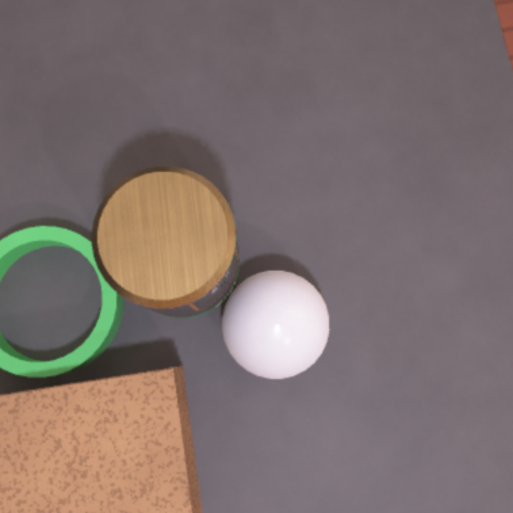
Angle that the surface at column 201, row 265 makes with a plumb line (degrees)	90
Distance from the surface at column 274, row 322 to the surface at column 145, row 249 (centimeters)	8.7
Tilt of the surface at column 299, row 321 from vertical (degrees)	66
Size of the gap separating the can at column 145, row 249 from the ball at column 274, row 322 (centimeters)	0.4
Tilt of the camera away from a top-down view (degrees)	8
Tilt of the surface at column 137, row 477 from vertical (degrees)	90
